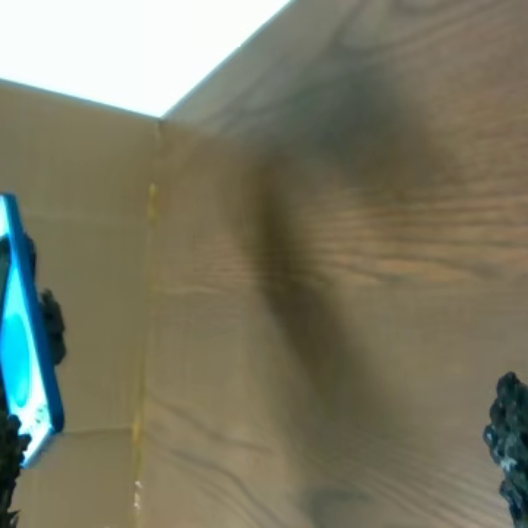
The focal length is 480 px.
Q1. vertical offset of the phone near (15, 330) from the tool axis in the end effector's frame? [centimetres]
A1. 7.6 cm down

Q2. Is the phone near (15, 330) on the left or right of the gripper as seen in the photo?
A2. left

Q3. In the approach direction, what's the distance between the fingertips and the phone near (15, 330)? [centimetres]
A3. approx. 15.6 cm

